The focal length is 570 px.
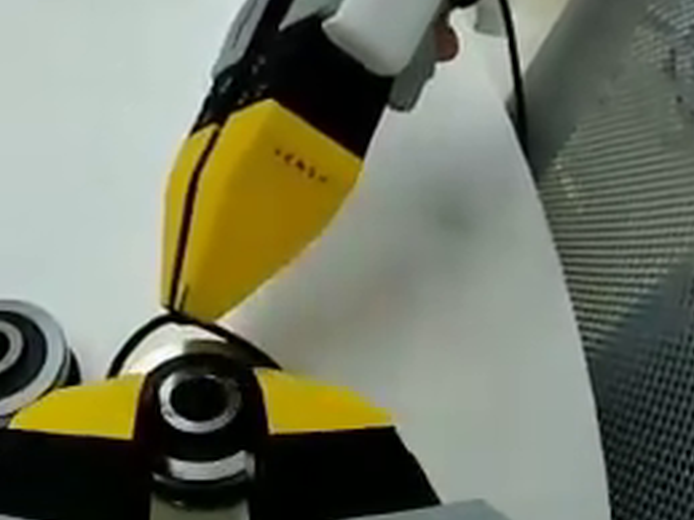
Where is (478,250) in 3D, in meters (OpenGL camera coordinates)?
(0.049, 0.002, -0.210)

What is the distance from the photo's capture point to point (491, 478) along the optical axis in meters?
0.144

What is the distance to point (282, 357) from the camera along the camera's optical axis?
0.167 meters

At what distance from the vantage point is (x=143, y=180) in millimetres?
220

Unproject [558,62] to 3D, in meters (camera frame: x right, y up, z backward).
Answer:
(0.119, 0.098, -0.281)

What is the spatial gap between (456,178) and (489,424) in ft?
0.395

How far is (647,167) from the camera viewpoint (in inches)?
8.71

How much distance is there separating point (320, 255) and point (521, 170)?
111 mm

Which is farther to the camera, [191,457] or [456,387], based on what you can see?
[456,387]

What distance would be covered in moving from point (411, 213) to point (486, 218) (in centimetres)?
3.1

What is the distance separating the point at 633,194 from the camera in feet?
0.734

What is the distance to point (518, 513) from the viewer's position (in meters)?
0.136

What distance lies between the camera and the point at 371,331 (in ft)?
0.586

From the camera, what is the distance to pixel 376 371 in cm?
16.7

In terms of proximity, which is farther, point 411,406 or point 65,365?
point 411,406

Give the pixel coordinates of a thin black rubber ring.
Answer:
[148, 328]

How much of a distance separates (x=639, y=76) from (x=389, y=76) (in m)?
0.179

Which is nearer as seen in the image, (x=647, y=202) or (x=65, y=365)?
(x=65, y=365)

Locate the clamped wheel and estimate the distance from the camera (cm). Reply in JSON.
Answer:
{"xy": [202, 446], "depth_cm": 12.5}
